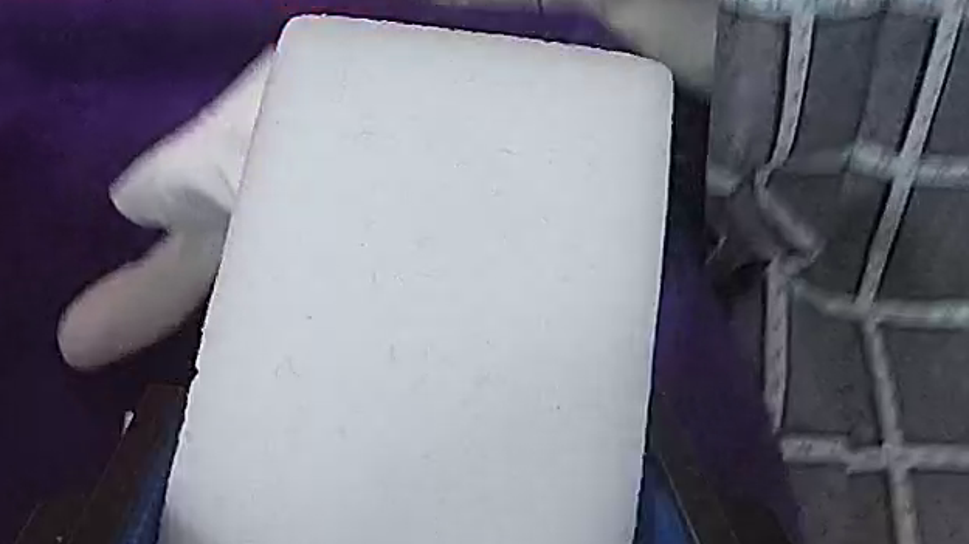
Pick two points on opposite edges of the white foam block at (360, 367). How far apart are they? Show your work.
True span ≈ 4.8 cm
Opposite edges: (203, 345), (645, 407)
Span in the image = √((645 - 203)² + (407 - 345)²) = 446 px
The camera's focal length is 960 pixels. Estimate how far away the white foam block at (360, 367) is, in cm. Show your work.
Distance from the camera = focal length × true span / span in the image = 960 × 4.8 / 446 = 10.3 cm
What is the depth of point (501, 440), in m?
0.10
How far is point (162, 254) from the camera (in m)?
0.24
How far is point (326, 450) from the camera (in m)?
0.10
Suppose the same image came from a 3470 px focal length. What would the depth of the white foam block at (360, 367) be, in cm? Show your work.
Distance from the camera = focal length × true span / span in the image = 3470 × 4.8 / 446 = 37.3 cm
